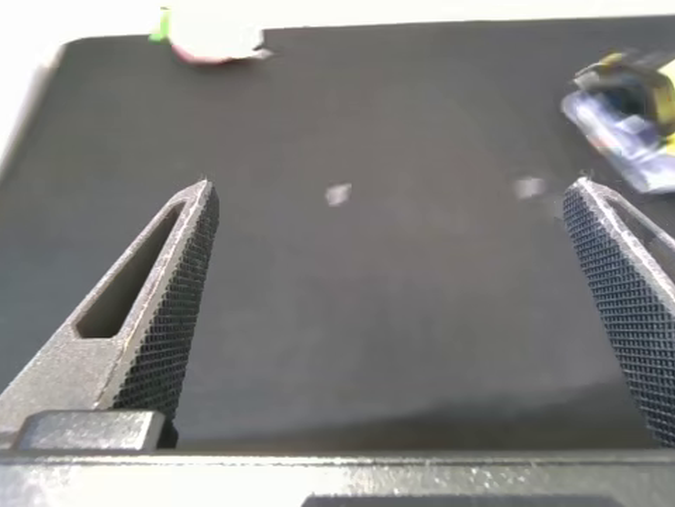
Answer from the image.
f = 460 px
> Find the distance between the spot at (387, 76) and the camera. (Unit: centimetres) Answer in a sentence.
Measured from the camera, the spot at (387, 76) is 62.0 centimeters away.
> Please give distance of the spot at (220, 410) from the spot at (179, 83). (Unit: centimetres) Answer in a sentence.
distance from the spot at (220, 410) to the spot at (179, 83) is roughly 45.1 centimeters
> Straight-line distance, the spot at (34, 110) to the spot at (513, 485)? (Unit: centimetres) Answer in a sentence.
The vector from the spot at (34, 110) to the spot at (513, 485) has a length of 68.5 centimeters.
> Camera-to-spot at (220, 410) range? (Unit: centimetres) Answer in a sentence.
In this image, the depth of the spot at (220, 410) is roughly 33.4 centimeters.
